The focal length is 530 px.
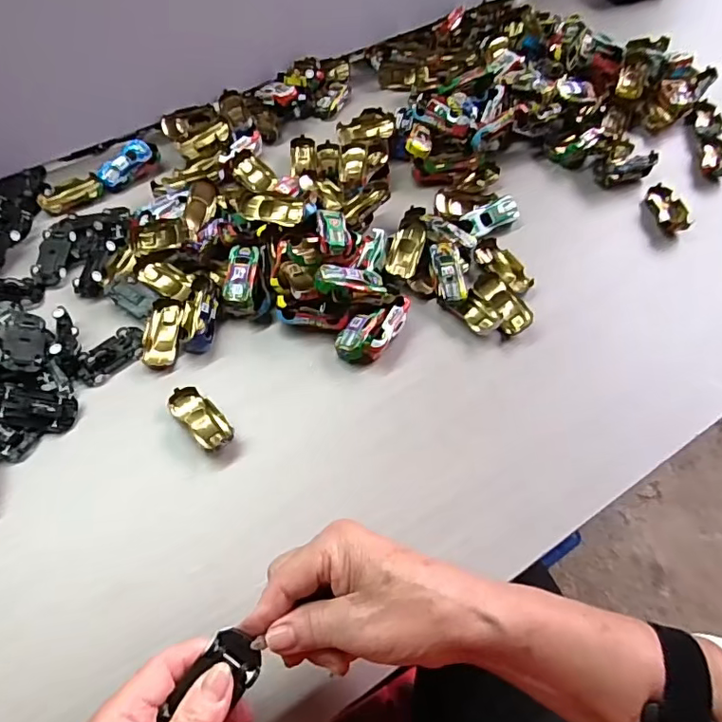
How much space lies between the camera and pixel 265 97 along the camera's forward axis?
24.32 inches

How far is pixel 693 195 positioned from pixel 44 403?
0.656 metres

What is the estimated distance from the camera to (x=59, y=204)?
1.758 feet

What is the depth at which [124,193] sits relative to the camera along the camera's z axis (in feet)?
1.781

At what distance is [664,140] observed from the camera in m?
0.627

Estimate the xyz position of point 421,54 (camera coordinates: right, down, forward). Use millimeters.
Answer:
(74, -384, 669)

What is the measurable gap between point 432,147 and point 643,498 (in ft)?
3.038

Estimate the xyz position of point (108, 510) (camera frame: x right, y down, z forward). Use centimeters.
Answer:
(-18.7, 11.1, 37.9)

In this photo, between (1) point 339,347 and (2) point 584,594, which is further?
(2) point 584,594

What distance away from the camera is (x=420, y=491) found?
0.406m

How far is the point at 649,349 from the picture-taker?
48.4cm

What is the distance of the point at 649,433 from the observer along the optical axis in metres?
0.433

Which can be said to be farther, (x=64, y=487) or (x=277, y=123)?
(x=277, y=123)

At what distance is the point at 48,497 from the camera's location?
38.1 centimetres

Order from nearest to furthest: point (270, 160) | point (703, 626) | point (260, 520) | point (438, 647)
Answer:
point (438, 647) → point (260, 520) → point (270, 160) → point (703, 626)

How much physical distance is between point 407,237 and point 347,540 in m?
0.317

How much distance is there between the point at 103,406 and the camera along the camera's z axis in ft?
1.381

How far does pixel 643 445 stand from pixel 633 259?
0.646ft

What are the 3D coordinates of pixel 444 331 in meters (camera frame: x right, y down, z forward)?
(0.073, -0.026, 0.472)

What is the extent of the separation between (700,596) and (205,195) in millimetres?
1151

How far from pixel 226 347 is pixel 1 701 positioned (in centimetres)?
28.7

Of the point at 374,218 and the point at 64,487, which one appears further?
the point at 374,218

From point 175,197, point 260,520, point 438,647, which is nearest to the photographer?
point 438,647
